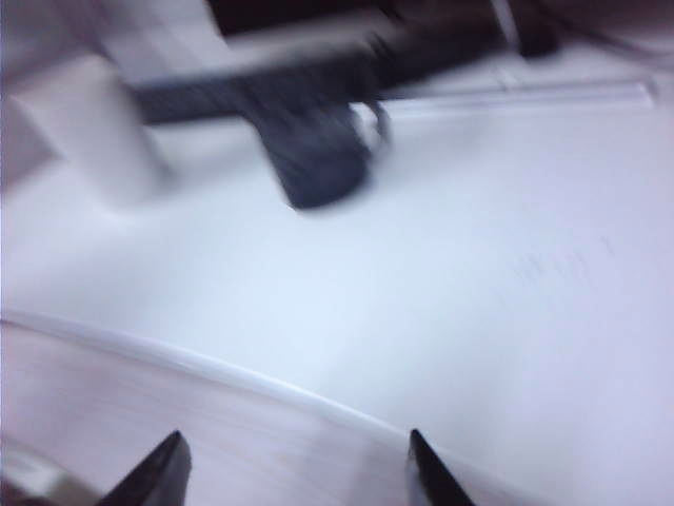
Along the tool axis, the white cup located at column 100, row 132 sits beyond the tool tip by 341 millimeters.
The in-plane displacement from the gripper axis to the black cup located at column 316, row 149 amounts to 15 millimeters to the left and 34 millimeters down.
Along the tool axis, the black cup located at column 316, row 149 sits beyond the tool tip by 265 millimeters.
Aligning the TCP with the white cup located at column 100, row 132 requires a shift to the left.
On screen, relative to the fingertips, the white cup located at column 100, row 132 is higher.
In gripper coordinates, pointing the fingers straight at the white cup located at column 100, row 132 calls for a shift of 207 millimeters to the left and 48 millimeters down.
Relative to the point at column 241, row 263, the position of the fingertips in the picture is lower.
